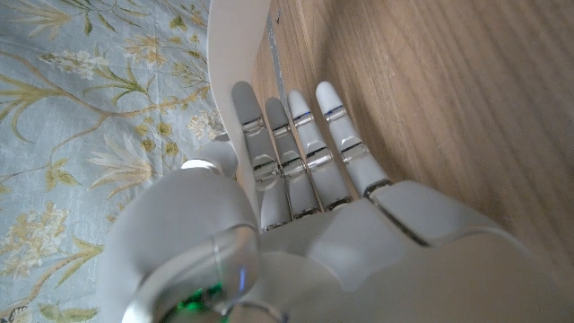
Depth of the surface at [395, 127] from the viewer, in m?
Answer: 0.169 m
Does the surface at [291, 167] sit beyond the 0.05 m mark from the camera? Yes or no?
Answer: yes
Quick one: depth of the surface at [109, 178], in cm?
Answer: 36.4 cm
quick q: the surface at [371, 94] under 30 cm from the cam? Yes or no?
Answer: yes
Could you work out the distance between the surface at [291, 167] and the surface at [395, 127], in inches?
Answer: 4.2 in
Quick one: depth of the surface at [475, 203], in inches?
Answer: 5.0 in
